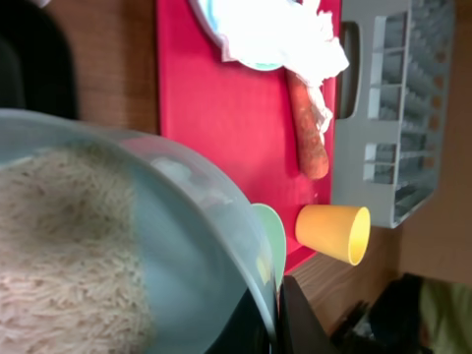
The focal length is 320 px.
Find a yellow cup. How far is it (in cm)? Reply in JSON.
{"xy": [331, 225], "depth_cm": 38.8}
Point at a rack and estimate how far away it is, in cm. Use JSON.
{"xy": [397, 35], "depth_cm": 45.3}
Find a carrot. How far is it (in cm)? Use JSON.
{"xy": [312, 152], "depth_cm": 39.3}
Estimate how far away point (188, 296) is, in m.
0.113
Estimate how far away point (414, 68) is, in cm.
53.0
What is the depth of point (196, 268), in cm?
10.9
